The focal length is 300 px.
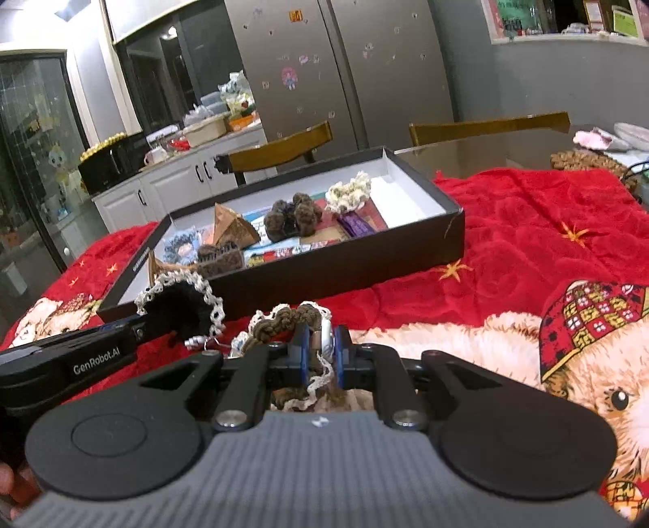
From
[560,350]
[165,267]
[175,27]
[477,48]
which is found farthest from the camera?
[175,27]

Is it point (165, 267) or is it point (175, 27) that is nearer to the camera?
point (165, 267)

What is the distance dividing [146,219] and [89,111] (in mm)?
1139

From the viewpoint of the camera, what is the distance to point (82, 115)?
5.350 ft

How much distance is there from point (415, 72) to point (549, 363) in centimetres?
143.9

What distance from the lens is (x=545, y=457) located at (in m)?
0.04

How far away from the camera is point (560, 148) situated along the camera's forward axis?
0.40 meters

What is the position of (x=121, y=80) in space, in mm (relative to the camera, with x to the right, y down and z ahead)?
(-1532, -1369, 1640)

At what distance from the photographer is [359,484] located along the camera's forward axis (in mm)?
39

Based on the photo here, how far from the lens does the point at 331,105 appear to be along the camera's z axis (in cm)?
124.2

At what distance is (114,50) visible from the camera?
151.1 cm

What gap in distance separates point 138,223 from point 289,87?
137.8 centimetres

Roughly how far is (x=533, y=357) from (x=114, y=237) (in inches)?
25.81

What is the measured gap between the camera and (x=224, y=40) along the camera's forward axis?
1639 mm

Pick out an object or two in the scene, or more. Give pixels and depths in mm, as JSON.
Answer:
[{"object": "red blanket", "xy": [507, 244], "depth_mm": 208}]

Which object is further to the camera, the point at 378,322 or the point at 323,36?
the point at 323,36

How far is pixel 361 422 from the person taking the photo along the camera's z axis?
0.06 meters

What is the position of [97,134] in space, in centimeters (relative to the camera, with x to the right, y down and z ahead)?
(-178.2, -99.9, 178.1)
